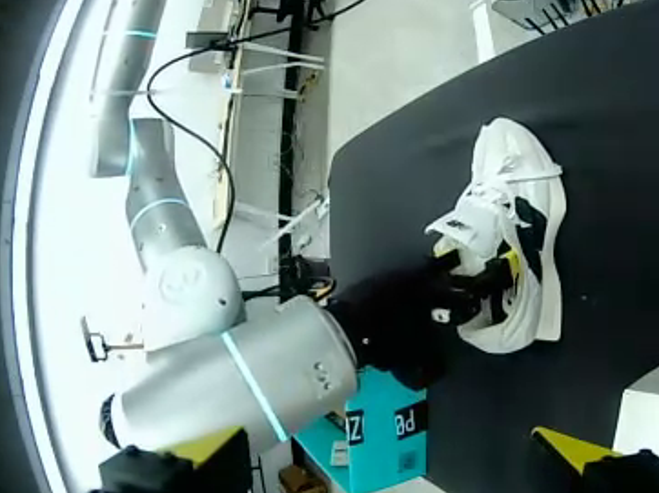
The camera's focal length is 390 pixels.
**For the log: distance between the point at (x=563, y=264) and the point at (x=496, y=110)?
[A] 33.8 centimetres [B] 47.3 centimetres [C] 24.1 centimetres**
C

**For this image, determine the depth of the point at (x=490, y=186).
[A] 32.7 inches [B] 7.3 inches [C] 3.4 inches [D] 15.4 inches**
D

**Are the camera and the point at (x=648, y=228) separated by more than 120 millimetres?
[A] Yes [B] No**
A

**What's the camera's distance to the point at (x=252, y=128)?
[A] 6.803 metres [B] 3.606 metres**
B

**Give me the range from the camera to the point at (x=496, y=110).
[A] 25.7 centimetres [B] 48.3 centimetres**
B

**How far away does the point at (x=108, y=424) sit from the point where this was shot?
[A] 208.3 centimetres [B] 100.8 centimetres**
A

